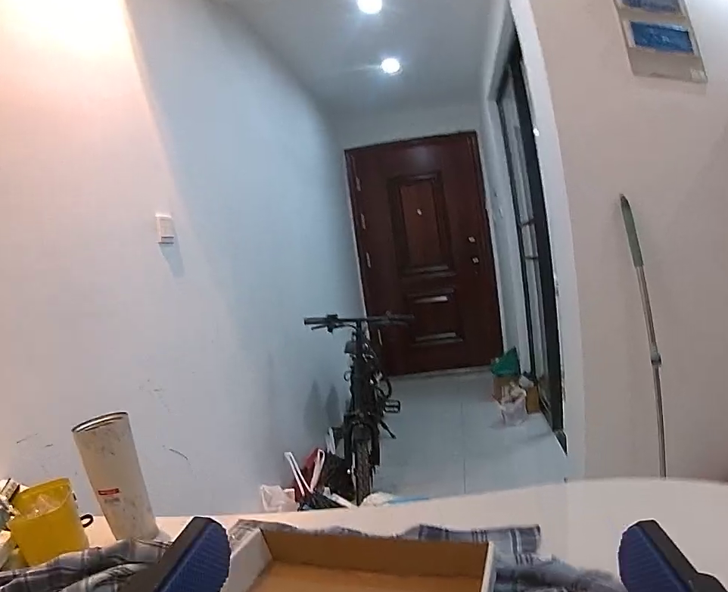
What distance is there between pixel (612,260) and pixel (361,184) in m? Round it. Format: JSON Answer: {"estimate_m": 3.1}
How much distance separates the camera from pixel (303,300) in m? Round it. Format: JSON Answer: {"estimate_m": 2.7}
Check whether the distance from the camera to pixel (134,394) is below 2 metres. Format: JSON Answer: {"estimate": true}
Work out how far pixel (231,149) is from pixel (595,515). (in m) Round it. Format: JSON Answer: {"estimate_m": 2.0}
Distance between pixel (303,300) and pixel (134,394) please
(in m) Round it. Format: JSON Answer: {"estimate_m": 1.6}
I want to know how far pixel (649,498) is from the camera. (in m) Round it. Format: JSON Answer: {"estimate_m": 0.4}
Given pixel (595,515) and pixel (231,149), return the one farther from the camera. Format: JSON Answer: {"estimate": "pixel (231,149)"}
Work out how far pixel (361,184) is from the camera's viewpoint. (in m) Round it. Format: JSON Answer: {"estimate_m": 4.2}
